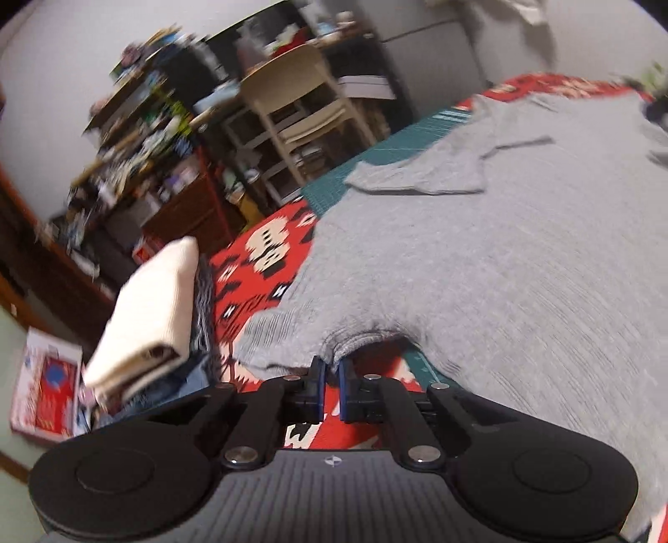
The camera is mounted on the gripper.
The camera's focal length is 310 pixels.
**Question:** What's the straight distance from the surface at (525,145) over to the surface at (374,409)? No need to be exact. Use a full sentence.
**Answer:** The surface at (525,145) and the surface at (374,409) sit about 32 centimeters from each other.

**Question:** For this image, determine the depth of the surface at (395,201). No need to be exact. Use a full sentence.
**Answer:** The camera is separated from the surface at (395,201) by 30 centimeters.

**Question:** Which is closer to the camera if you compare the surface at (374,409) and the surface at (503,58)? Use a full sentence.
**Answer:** Comparing the surface at (374,409) with the surface at (503,58), the nearer to the camera is the surface at (374,409).

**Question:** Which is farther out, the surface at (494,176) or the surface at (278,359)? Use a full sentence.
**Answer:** Of the surface at (494,176) and the surface at (278,359), the one farther from the camera is the surface at (494,176).

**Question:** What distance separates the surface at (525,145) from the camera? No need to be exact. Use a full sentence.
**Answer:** Judging by eye, the surface at (525,145) is 26 centimeters from the camera.

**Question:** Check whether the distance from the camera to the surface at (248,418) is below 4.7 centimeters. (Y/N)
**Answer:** N.

